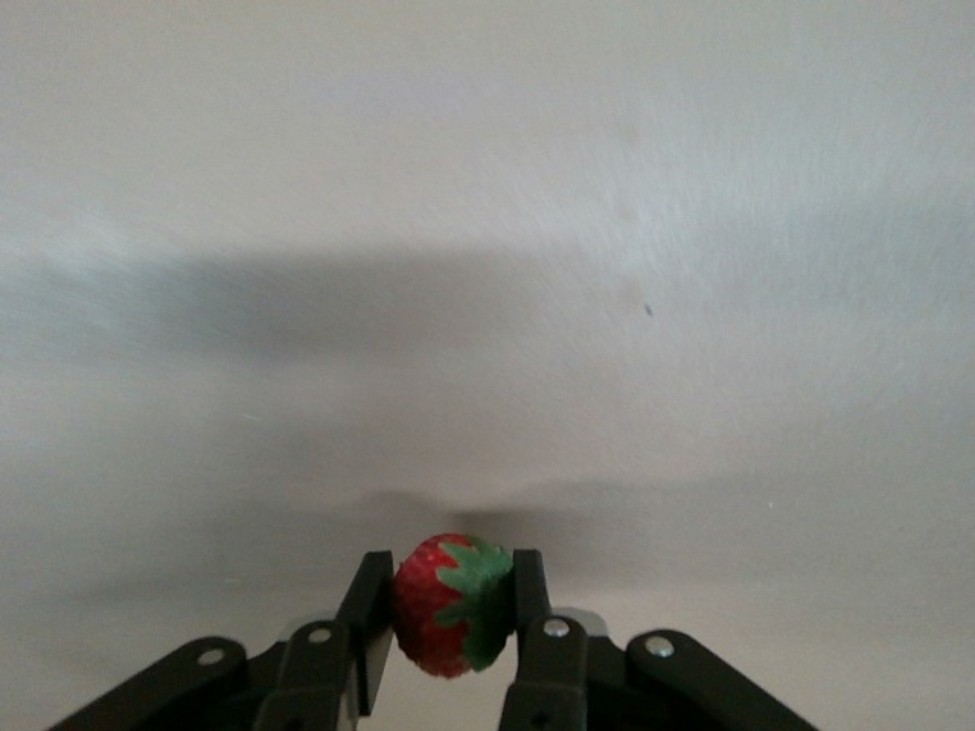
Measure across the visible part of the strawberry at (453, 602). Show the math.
Actual span ≈ 3.3 cm
Edge pixels: (453, 533), (453, 676)
Span in pixels = 676 − 533 = 143 px
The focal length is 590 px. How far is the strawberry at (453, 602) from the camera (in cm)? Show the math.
Depth = focal length × actual span / span in pixels = 590 × 3.3 / 143 = 13.6 cm
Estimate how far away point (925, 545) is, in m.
0.188
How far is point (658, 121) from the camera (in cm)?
16.5
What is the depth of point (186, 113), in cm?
16.4
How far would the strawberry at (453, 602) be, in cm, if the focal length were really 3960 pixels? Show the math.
Depth = focal length × actual span / span in pixels = 3960 × 3.3 / 143 = 91.4 cm
